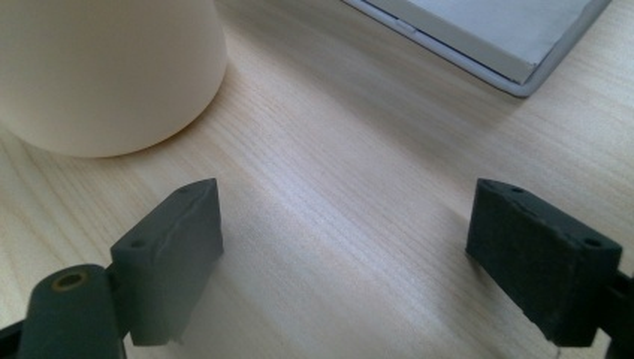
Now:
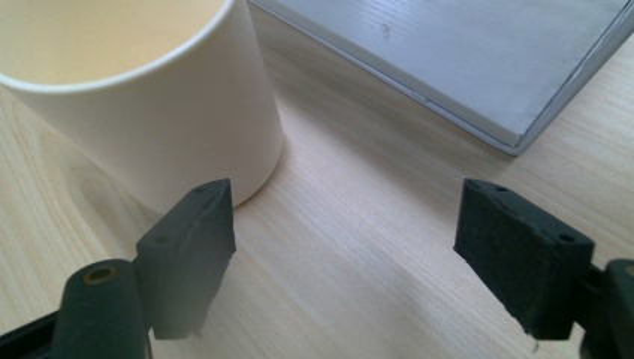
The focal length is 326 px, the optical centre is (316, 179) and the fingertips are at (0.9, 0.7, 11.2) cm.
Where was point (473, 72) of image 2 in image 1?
out of view
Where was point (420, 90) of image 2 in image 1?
[407, 17]
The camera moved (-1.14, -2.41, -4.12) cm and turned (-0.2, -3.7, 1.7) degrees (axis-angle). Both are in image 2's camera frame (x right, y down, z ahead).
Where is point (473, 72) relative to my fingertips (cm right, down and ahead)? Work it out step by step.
Match in image 1: out of view, so can't triangulate
Depth ≈ 17.6 cm
Right of the camera = (x - centre x) × depth / focal length = (473 - 316) × 17.6 / 326 = 8.5 cm
Down from the camera = (y - centre y) × depth / focal length = (72 - 179) × 17.6 / 326 = -5.8 cm
From the fingertips = (right, down, depth) - fingertips = (8.5, -5.8, 17.6) - (0.9, 0.7, 11.2) = (7.6, -6.5, 6.4) cm
Would closing now pinch that exact spot? no
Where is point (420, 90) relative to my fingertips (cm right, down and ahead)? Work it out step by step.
Match in image 1: (407, 17)
Lens distortion: small
Corrected for the turn = (407, 17) rotated by (0.2, 3.7, -1.7) degrees = (425, 9)
Disparity in y = 9 - 90 = -81 px
Pixels from centre = 9 - 179 = -170 px
Depth = (focal length × move down - pixels from centre × move ahead) / disparity = (326 × (-2.41) - (-170) × (-4.12)) / (-81) = (-785.66 - 700.4) / (-81) = -1486.06 / (-81) = 18.3 cm
Right of the camera = (x - centre x) × depth / focal length = (420 - 316) × 18.3 / 326 = 5.8 cm
Down from the camera = (y - centre y) × depth / focal length = (90 - 179) × 18.3 / 326 = -5.0 cm
From the fingertips = (right, down, depth) - fingertips = (5.8, -5.0, 18.3) - (0.9, 0.7, 11.2) = (4.9, -5.7, 7.1) cm
Would closing now pinch that exact spot? no
